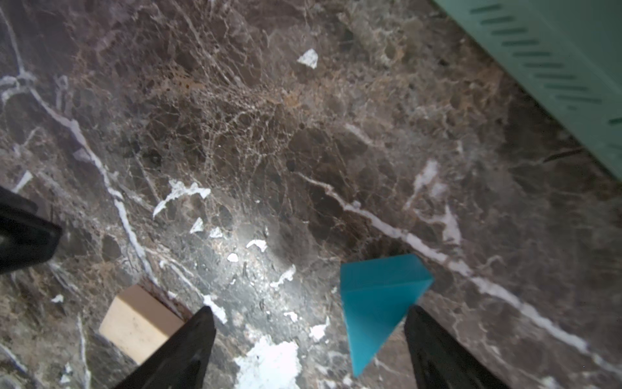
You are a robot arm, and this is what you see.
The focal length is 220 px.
Relative to my fingertips, how far to the side is the teal triangle? -> Right: 32 mm.
In the approach direction, what's the distance between the fingertips and the teal triangle? -> About 6 mm.
Based on the wrist camera, what up or down move of the end effector aligns it with the teal triangle? -> Up: 13 mm.
